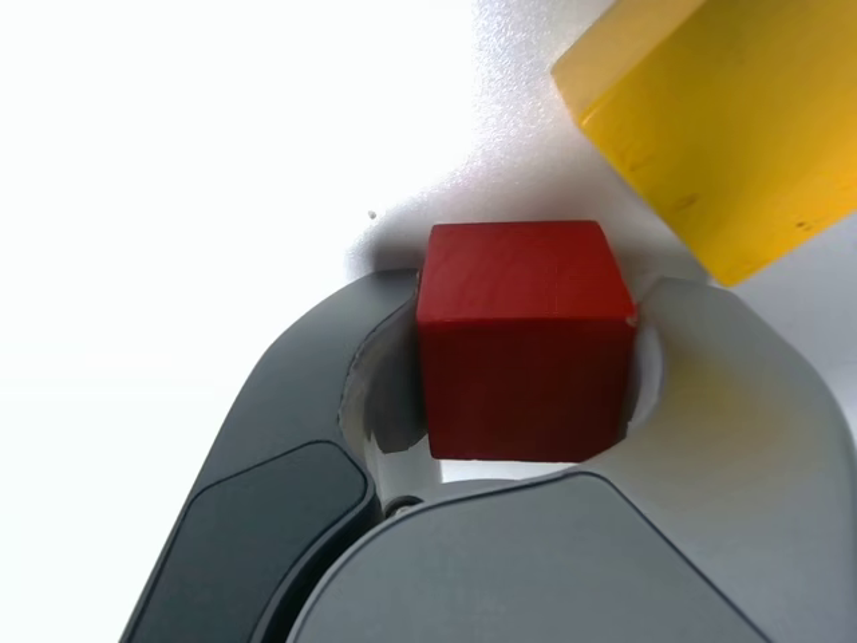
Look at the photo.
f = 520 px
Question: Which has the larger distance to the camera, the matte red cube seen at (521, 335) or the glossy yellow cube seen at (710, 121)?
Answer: Between the glossy yellow cube seen at (710, 121) and the matte red cube seen at (521, 335), the one that lies farther from the camera is the matte red cube.

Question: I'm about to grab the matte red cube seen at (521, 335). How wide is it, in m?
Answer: The matte red cube seen at (521, 335) has a width of 0.040 metres.

